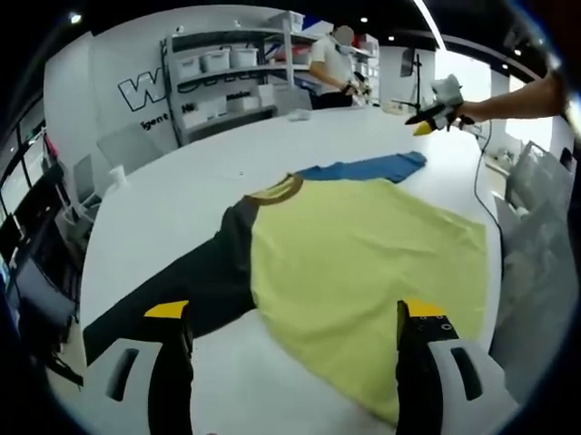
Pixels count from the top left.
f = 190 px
Operator: In this picture, how far from the camera is the blue sleeve near (372, 168), in meters? A rough figure will do.
Robot: 0.44 metres
Operator: What's the depth of the white shirt near (331, 59) in this frame, in meters? A rough figure will do.
Robot: 1.13 metres
Operator: Is the white table near (182, 199) nearer to the point the photo was taken from than the point at (201, 336)?
Robot: nope
Operator: How far does the point at (253, 159) lie from the point of view of this shot, in meters? A rough figure will do.
Robot: 0.53 metres
Operator: Quick check: how far is the yellow T-shirt near (363, 263) from the brown collar near (277, 188), in meters? A rough figure will do.
Robot: 0.22 metres
Operator: Compared with the yellow T-shirt near (363, 263), is the brown collar near (277, 188) farther from the camera?
Robot: yep
Operator: Find the real distance, not the image one, between the blue sleeve near (372, 168) and the black sleeve near (195, 281). In meters, please. A rough figure will do.
Robot: 0.44 metres
Operator: Need the closer of the point at (339, 250) and the point at (333, 129) to the camera.
Robot: the point at (339, 250)
